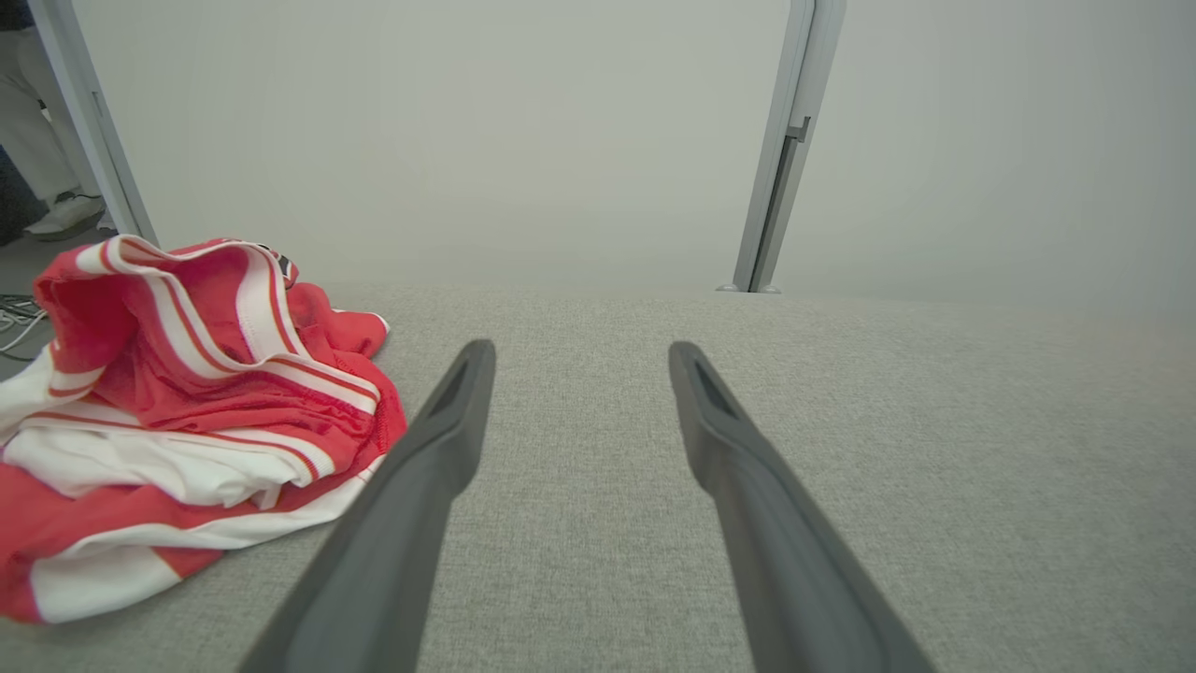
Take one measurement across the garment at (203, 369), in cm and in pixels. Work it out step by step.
Actual span ≈ 15.2 cm
Edges: (203, 244), (203, 567)
Apparent span = 567 - 244 = 323 px
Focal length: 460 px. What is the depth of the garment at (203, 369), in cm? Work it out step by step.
Depth = focal length * actual span / apparent span = 460 * 15.2 / 323 = 21.6 cm
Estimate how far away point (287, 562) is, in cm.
19.4
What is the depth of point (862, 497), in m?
0.231
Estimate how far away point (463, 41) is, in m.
0.600
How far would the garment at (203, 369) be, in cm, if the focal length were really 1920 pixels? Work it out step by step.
Depth = focal length * actual span / apparent span = 1920 * 15.2 / 323 = 90.4 cm
